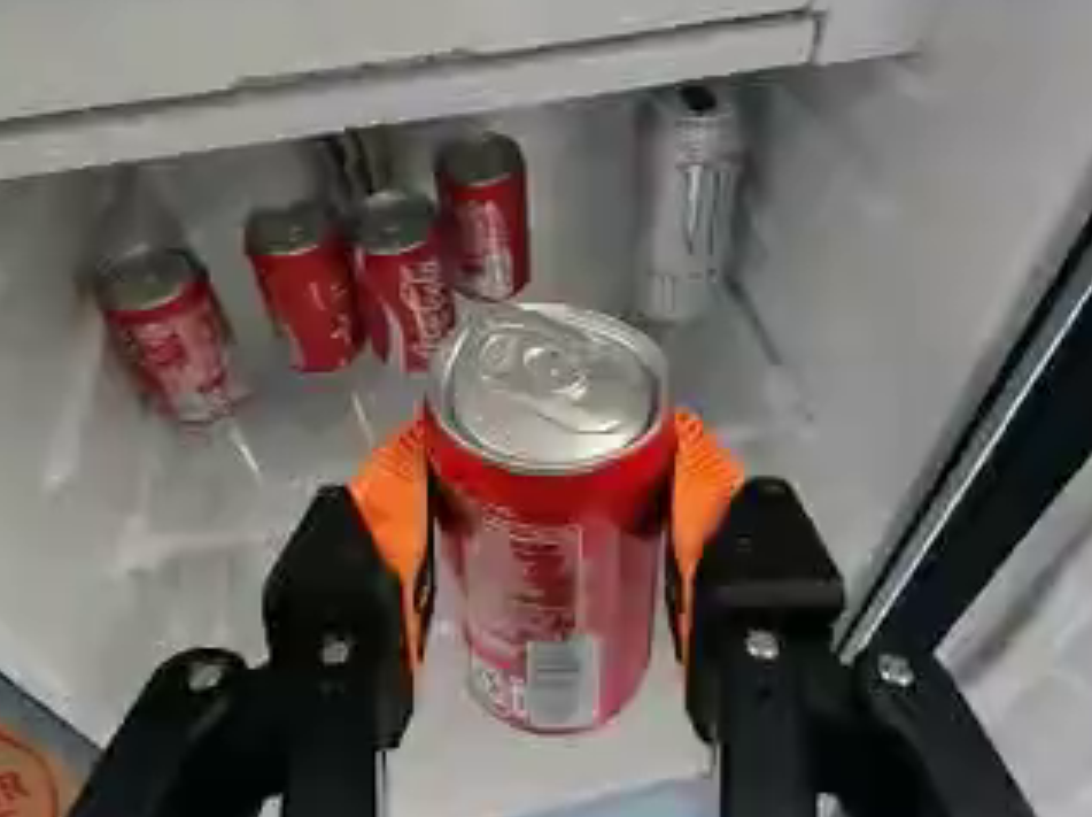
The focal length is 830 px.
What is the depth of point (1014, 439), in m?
0.332
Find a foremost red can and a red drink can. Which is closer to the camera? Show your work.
Foremost red can: pixel (552, 439), depth: about 16.9 cm
Red drink can: pixel (297, 249), depth: about 45.5 cm
Depths: 16.9 < 45.5
Closer to the camera: foremost red can
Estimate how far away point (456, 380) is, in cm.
17.8
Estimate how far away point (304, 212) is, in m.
0.472
